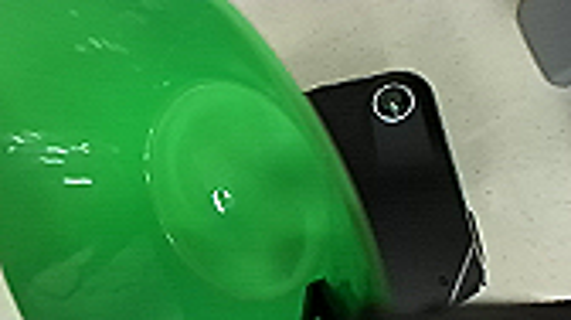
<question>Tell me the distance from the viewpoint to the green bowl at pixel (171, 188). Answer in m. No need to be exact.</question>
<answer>0.18 m</answer>
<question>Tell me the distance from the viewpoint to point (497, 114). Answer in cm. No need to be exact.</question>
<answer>64 cm</answer>
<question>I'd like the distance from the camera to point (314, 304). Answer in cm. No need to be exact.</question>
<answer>11 cm</answer>
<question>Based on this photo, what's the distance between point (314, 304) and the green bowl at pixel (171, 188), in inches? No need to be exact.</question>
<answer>4 in</answer>
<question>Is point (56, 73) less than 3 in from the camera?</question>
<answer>no</answer>
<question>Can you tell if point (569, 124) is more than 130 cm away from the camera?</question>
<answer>no</answer>
